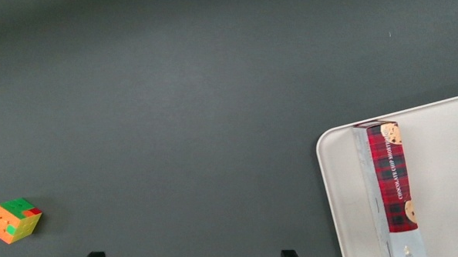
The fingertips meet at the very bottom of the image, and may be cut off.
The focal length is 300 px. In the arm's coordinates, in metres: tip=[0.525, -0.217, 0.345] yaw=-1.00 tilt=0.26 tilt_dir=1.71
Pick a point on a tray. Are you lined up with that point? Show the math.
Tray: pixel (436, 165)
Going straight down, the gripper lands at: (253, 175)
Error right in the image ≈ 0.270 m
Error up in the image ≈ 0.020 m
Image right, in the arm's axes = (cos(yaw), sin(yaw)) = (cos(-1.00), sin(-1.00)) = (0.540, -0.841)
Image up, in the arm's axes = (-sin(yaw), cos(yaw)) = (0.841, 0.540)
Move = error right × image right + error up × image up = 0.270 × (0.540, -0.841) + 0.020 × (0.841, 0.540) = (0.163, -0.216) m
New position = tip + move = (0.525, -0.217) + (0.163, -0.216) = (0.688, -0.433) m
Length of the move = √(0.163² + (-0.216)²) = 0.271 m
Lined up (within 0.02 m)? 0.271 ≥ 0.02, so no
